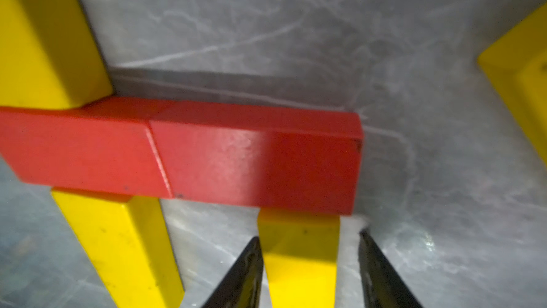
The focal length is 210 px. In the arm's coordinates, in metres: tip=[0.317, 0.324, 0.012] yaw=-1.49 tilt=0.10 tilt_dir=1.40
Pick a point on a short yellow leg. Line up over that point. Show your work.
Short yellow leg: pixel (300, 257)
Spot straight below the gripper: (303, 249)
Offset right in the image ≈ 0.000 m
Offset up in the image ≈ 0.010 m (measured parallel to the ground, though from here the point appears below the landing spot)
Image right, in the arm's axes = (cos(yaw), sin(yaw)) = (cos(-1.49), sin(-1.49)) = (0.081, -0.997)
Image up, in the arm's axes = (-sin(yaw), cos(yaw)) = (0.997, 0.081)
Move = offset right × image right + offset up × image up = 0.000 × (0.081, -0.997) + 0.010 × (0.997, 0.081) = (0.010, 0.001) m
New position = tip + move = (0.317, 0.324) + (0.010, 0.001) = (0.327, 0.325) m
Length of the move = √(0.010² + 0.001²) = 0.010 m
Already lined up (within 0.02 m)? 0.010 < 0.02, so yes
